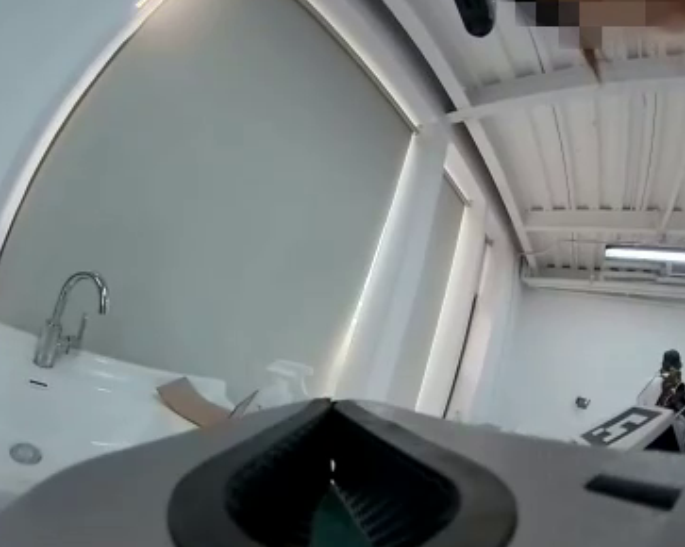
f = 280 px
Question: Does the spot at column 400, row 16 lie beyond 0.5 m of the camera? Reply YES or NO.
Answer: YES

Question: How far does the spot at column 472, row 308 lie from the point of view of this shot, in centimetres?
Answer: about 303.0 cm

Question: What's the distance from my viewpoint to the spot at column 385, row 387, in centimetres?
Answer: about 158.9 cm

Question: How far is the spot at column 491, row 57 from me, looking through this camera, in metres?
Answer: about 1.450 m

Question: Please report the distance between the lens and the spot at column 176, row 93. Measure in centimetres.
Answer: about 80.6 cm

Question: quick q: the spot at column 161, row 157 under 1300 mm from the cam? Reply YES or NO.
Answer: YES

